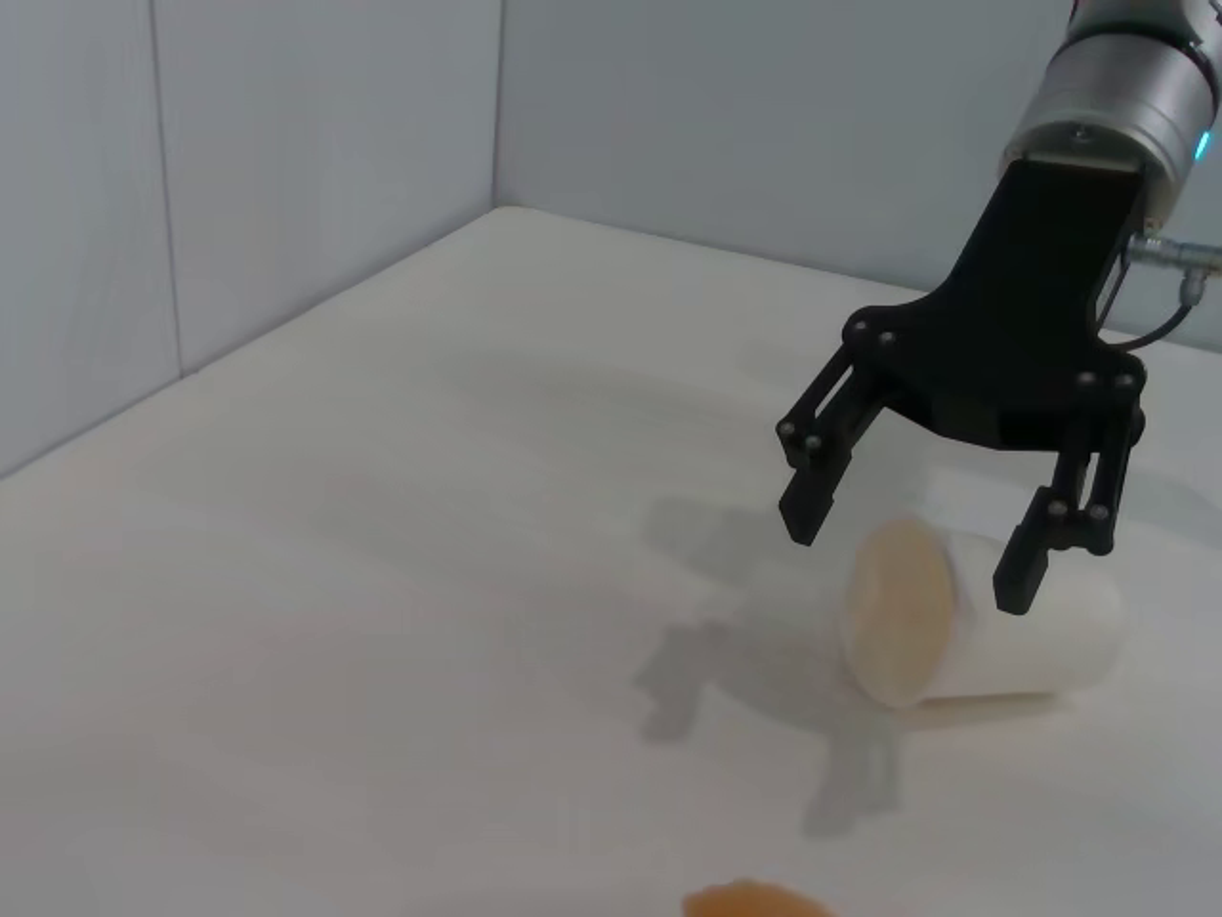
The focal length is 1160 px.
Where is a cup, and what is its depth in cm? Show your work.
Position in the image: (1011, 639)
Edges: (844, 595), (1106, 671)
Apparent size = √((1106 − 844)² + (671 − 595)²) = 273 px
Physical size ≈ 10.4 cm
Distance from the camera = focal length × physical size ÷ apparent size = 1160 × 10.4 ÷ 273 = 44.2 cm
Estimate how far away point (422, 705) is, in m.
0.415
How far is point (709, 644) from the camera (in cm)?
46.6
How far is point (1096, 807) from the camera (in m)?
0.412
